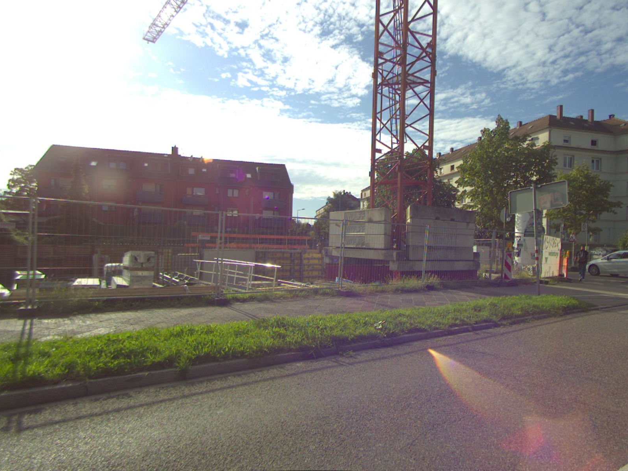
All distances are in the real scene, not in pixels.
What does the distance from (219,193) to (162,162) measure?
8730mm

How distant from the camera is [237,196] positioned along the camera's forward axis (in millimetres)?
57147

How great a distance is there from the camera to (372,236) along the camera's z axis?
15.6 m

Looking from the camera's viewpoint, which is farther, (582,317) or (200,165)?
(200,165)

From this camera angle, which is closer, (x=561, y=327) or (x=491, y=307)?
(x=561, y=327)

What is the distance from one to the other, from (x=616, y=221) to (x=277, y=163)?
161ft

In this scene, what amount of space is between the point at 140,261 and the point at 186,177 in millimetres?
47287

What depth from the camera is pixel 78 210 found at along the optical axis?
38125 mm

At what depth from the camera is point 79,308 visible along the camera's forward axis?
735cm

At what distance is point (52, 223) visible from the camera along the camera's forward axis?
40.5 m

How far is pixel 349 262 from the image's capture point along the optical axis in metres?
18.4

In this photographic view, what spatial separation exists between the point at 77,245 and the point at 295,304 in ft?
118

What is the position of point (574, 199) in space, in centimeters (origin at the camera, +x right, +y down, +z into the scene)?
(1998, -265, 2961)

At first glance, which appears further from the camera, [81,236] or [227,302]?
[81,236]

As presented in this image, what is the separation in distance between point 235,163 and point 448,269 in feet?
164

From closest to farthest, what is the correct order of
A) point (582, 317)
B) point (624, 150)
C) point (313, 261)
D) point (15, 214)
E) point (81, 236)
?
point (582, 317)
point (313, 261)
point (81, 236)
point (15, 214)
point (624, 150)

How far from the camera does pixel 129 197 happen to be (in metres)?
53.2

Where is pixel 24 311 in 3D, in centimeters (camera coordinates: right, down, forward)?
(-498, 125, 665)

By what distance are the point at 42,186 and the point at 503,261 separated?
54.4 metres

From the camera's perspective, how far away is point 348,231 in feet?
55.3

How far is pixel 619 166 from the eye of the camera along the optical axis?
5041 cm

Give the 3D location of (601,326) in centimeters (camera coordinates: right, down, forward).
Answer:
(559, 171, 751)

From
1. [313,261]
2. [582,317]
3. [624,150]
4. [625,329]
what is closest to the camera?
[625,329]
